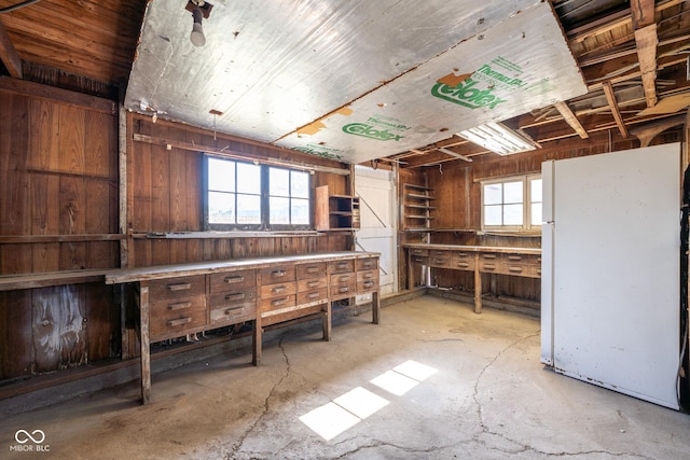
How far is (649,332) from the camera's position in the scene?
6.57 feet

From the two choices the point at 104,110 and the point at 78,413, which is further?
the point at 104,110

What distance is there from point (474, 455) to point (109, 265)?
298cm

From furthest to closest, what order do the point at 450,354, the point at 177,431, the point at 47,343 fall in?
the point at 450,354 > the point at 47,343 > the point at 177,431

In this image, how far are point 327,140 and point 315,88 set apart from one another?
45.6 inches

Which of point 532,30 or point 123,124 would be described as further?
point 123,124

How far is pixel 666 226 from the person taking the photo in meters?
1.96

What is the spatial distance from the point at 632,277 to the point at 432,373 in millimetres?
1662

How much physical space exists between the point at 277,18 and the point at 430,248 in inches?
158

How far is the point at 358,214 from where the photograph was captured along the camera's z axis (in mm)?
4141

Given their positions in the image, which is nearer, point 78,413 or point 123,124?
point 78,413

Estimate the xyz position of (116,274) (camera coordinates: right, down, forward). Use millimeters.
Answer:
(-1616, 313, 2008)

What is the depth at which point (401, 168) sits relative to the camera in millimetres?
5273

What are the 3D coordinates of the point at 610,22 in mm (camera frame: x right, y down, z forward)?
(1426, -1116, 1520)

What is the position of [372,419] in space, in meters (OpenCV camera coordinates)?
(0.18, 1.25, 1.86)

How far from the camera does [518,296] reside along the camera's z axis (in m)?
4.50

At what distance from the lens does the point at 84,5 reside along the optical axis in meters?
1.57

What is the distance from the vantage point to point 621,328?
83.2 inches

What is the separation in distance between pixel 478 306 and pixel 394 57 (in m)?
3.78

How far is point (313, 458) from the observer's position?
1.54 metres

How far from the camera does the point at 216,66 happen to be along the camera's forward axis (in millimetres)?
1790

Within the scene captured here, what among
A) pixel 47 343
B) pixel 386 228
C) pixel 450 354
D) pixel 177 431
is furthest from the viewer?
pixel 386 228

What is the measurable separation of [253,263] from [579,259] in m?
2.76
